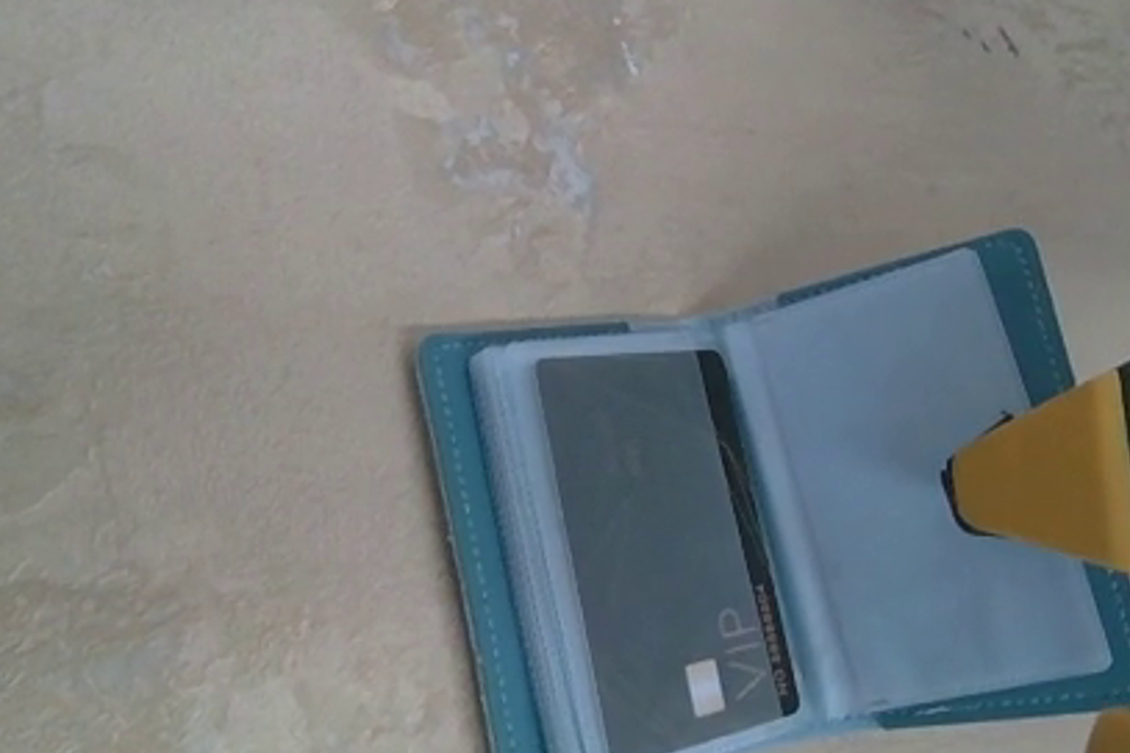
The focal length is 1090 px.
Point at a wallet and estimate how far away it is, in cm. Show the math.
Position in the image: (717, 562)
Endpoints: (741, 310), (826, 735)
Size in the image = √((826 − 741)² + (735 − 310)²) = 433 px
Physical size ≈ 10.3 cm
Distance = focal length × physical size / size in the image = 1090 × 10.3 / 433 = 25.9 cm
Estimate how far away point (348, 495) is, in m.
0.218
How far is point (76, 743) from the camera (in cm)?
18.2
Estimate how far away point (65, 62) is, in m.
0.210
